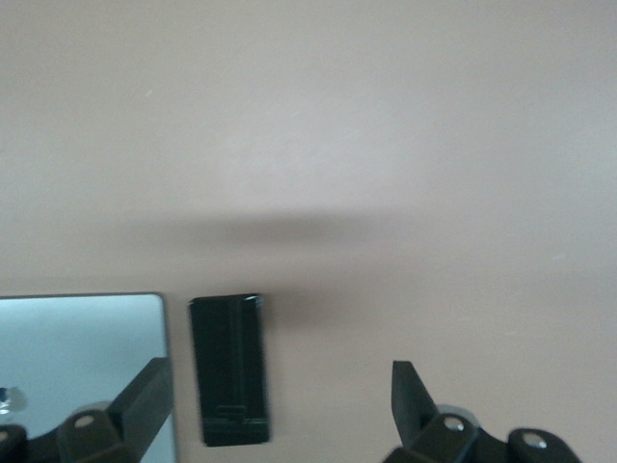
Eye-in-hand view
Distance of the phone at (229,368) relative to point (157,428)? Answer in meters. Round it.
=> roughly 0.25m
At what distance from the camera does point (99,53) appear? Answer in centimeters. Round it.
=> roughly 35cm
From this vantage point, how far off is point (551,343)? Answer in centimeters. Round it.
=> roughly 40cm
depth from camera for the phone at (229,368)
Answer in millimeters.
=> roughly 380mm
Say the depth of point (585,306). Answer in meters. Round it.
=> roughly 0.39m
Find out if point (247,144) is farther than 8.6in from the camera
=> yes
